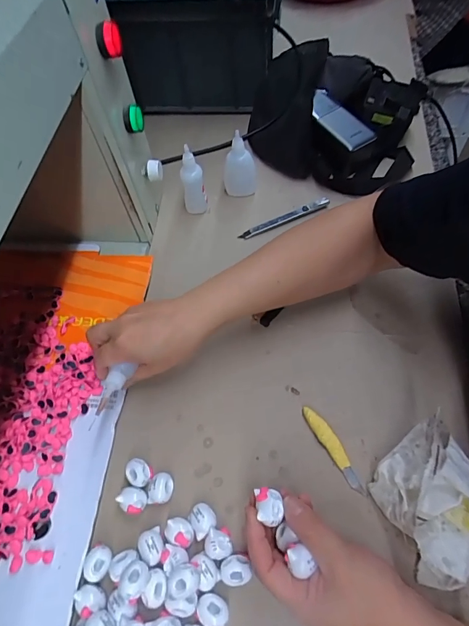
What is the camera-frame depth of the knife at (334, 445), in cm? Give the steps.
Edges: (303, 406), (366, 494)
True span parallel to the image plane ≈ 10.2 cm
Span in pixels = √((366 - 303)² + (494 - 406)²) = 108 px
Focal length ≈ 390 px
Depth = focal length × true span / span in pixels = 390 × 10.2 / 108 = 36.8 cm
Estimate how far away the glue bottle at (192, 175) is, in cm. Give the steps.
Edges: (185, 143), (197, 214)
True span parallel to the image plane ≈ 9.4 cm
Span in pixels = √((197 - 185)² + (214 - 143)²) = 72 px
Depth = focal length × true span / span in pixels = 390 × 9.4 / 72 = 50.9 cm
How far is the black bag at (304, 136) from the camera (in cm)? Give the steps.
Edges: (257, 91), (413, 161)
True span parallel to the image plane ≈ 26.4 cm
Span in pixels = √((413 - 257)² + (161 - 91)²) = 171 px
Depth = focal length × true span / span in pixels = 390 × 26.4 / 171 = 60.2 cm
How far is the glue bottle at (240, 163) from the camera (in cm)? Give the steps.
Edges: (237, 129), (237, 197)
True span parallel to the image plane ≈ 9.0 cm
Span in pixels = 197 - 129 = 68 px
Depth = focal length × true span / span in pixels = 390 × 9.0 / 68 = 51.6 cm
